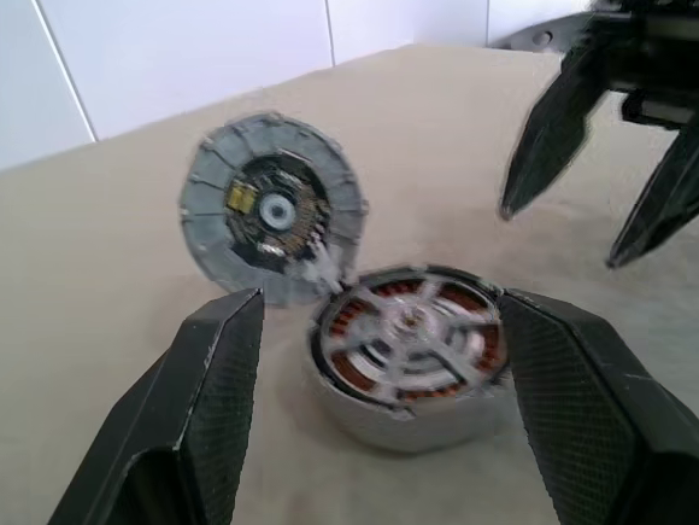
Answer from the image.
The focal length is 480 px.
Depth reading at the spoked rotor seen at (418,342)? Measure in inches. 7.2
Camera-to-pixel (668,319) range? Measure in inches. 8.2
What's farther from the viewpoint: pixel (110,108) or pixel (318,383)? pixel (110,108)
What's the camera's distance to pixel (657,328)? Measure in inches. 8.1
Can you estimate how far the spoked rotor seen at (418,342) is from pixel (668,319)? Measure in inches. 4.6
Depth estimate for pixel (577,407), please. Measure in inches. 2.8
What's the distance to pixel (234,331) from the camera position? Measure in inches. 3.2
